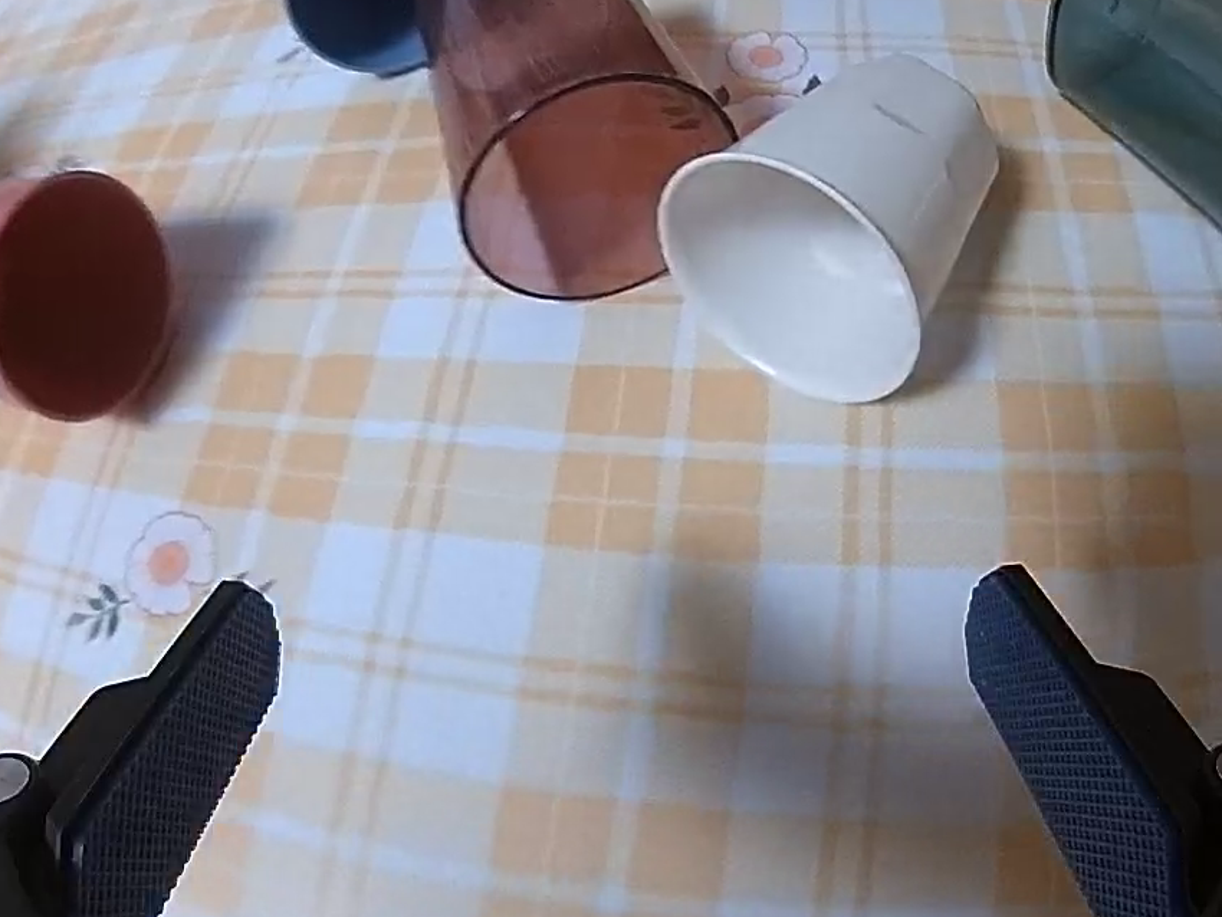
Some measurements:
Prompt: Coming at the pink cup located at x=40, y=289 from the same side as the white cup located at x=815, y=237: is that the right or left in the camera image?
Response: right

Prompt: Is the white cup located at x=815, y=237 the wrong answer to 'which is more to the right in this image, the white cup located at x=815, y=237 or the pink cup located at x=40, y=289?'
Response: no

